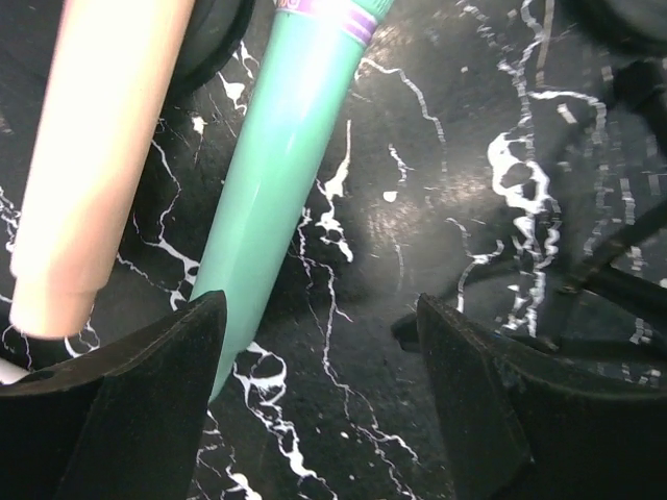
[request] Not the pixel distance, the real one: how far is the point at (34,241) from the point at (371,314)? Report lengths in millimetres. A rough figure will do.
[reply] About 144 millimeters
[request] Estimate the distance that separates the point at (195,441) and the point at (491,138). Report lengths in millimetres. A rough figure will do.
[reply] About 173 millimeters
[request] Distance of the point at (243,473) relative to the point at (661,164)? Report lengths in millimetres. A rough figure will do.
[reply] About 272 millimeters
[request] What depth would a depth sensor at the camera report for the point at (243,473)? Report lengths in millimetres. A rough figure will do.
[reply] About 225 millimeters
